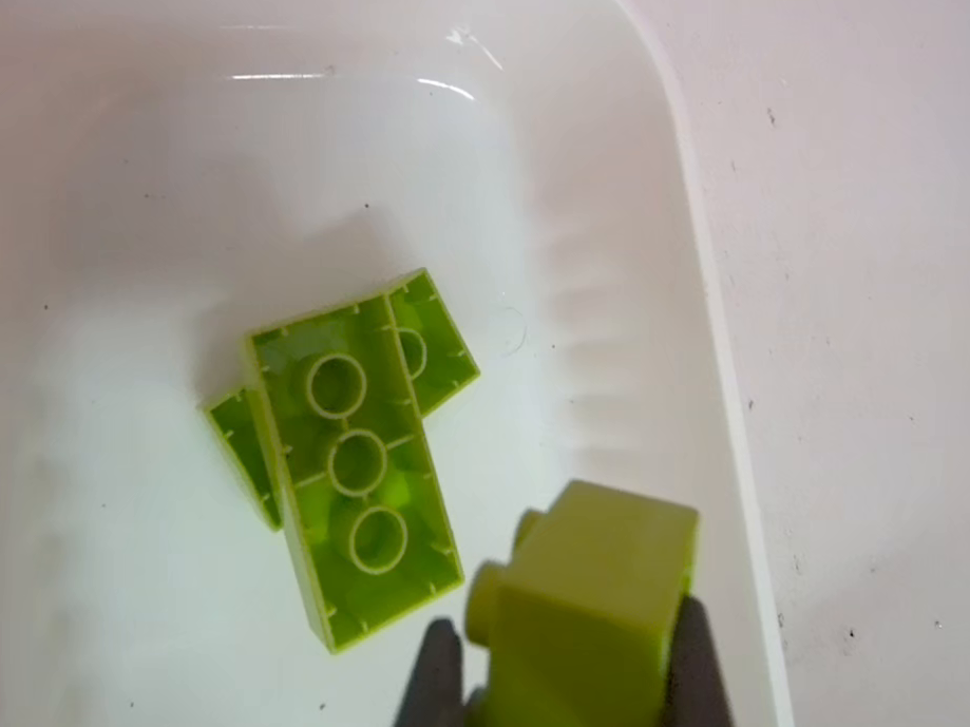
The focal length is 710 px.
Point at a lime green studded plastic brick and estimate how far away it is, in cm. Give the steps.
Position in the image: (573, 611)
Endpoints: (486, 688), (660, 715)
Size in pixels = √((660 − 486)² + (715 − 688)²) = 176 px
True size ≈ 1.8 cm
Depth = focal length × true size / size in pixels = 710 × 1.8 / 176 = 7.3 cm
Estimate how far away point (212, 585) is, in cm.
17.5
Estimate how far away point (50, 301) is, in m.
0.16
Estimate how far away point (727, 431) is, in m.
0.18
